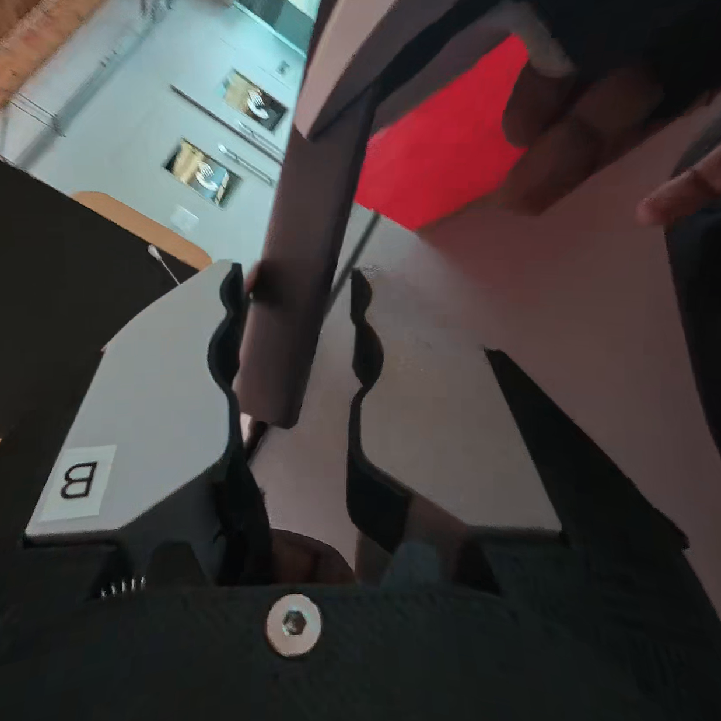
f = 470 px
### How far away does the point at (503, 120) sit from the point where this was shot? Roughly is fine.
13 cm

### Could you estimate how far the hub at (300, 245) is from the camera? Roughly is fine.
12 cm

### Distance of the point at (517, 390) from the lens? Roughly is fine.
10 cm

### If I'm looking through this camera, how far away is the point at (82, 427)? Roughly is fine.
8 cm

